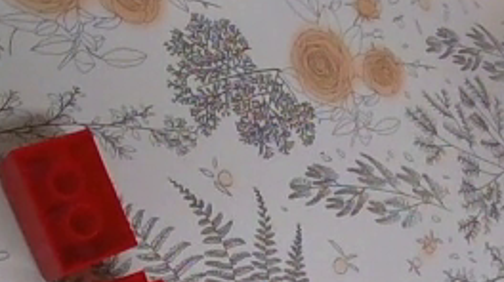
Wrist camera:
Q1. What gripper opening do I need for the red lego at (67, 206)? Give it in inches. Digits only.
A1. 1.4

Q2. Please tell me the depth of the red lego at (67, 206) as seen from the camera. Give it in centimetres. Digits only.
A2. 26.8

